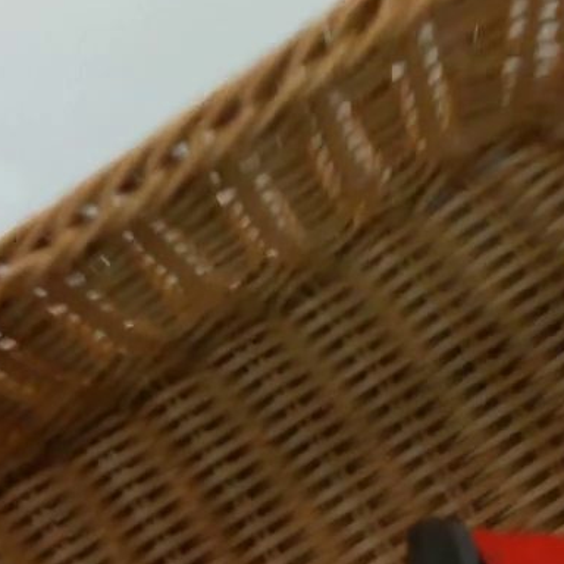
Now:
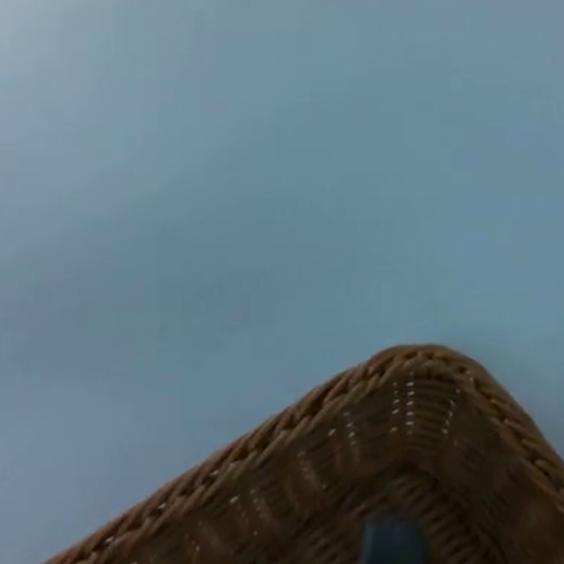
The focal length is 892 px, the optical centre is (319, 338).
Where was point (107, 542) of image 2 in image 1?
[1, 273]
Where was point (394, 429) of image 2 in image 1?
[513, 63]
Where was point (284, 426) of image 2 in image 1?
[305, 58]
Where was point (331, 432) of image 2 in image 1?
[395, 70]
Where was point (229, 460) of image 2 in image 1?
[205, 126]
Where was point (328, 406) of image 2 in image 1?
[390, 12]
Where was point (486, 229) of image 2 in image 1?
out of view
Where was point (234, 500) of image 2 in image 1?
[225, 196]
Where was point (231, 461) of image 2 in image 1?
[207, 129]
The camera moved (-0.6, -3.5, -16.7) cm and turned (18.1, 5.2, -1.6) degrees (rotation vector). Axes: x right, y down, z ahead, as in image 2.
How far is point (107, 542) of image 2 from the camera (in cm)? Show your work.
In image 1: (1, 273)
Lens distortion: small
Without the rotation = (1, 273) rotated by (-18.1, -5.2, 1.6) degrees = (-106, 552)
Parallax in x = -106 - 107 = -213 px
Pixels from centre = -106 - 319 = -425 px
Depth = (focal length × move right - pixels from centre × move ahead) / parallax = (892 × (-0.6) - (-425) × (-16.7)) / (-213) = (-535.2 - 7097.5) / (-213) = -7632.7 / (-213) = 35.8 cm
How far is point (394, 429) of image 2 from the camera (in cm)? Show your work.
In image 1: (513, 63)
Lens distortion: small
Without the rotation = (513, 63) rotated by (-18.1, -5.2, 1.6) degrees = (426, 359)
Parallax in y = 359 - 429 = -70 px
Pixels from centre = 359 - 338 = 21 px
Depth = (focal length × move down - pixels from centre × move ahead) / parallax = (892 × (-3.5) - 21 × (-16.7)) / (-70) = (-3122 - (-350.7)) / (-70) = -2771.3 / (-70) = 39.6 cm
